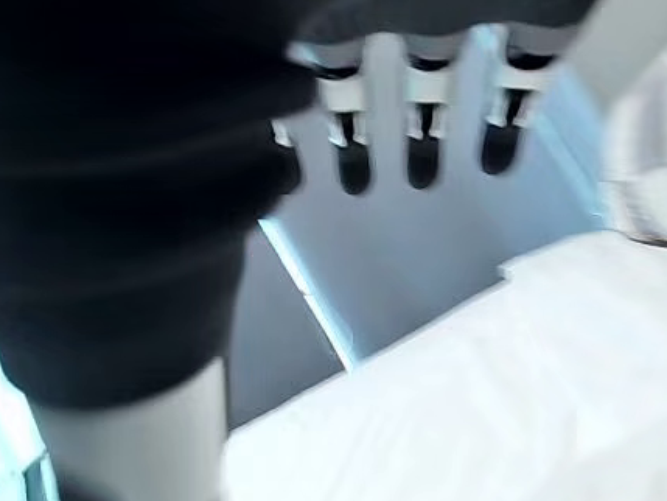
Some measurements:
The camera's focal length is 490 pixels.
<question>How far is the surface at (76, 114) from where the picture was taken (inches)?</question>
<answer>Roughly 2.0 in</answer>
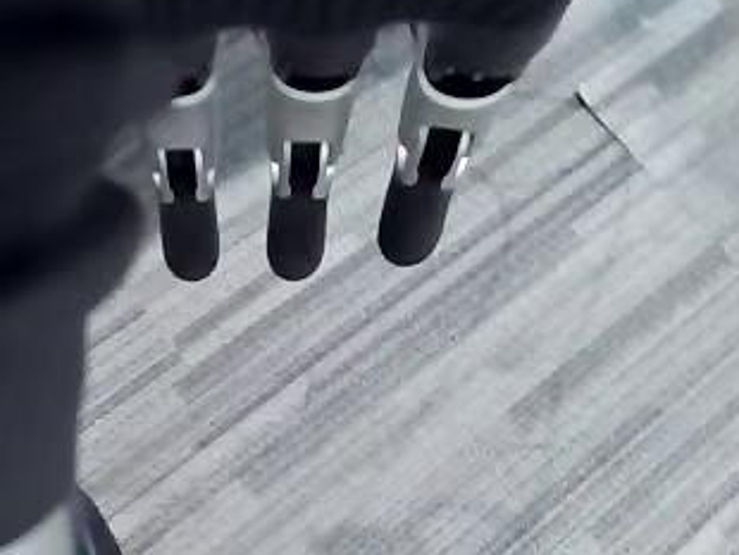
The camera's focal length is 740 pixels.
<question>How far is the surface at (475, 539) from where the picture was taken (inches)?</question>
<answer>Roughly 21.5 in</answer>
